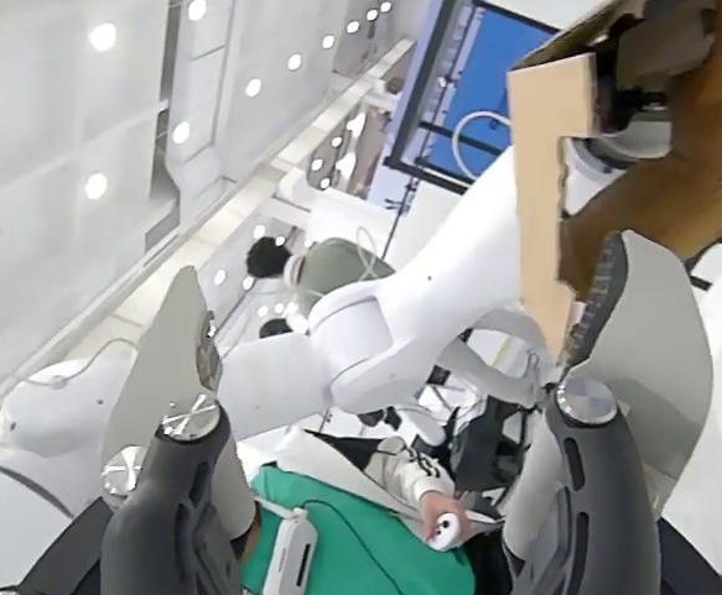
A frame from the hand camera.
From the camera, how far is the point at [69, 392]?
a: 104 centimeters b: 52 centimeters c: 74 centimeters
b
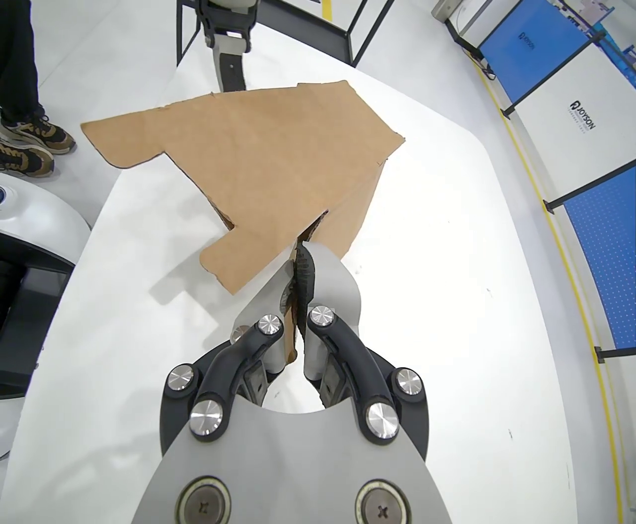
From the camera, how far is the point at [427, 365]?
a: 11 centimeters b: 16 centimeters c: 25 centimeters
c
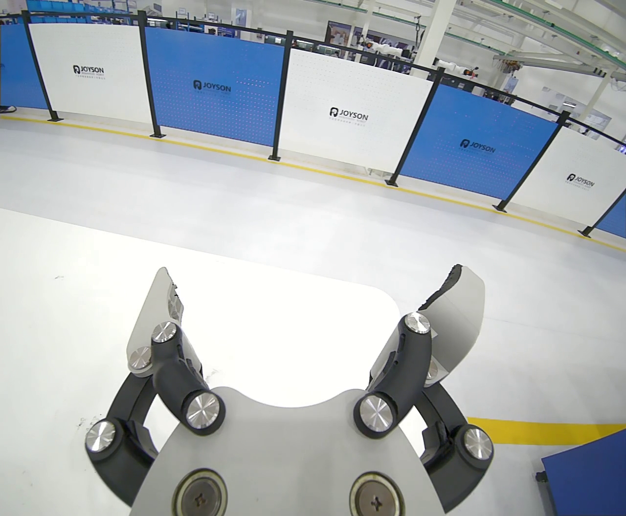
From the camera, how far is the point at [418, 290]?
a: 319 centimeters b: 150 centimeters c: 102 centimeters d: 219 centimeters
b
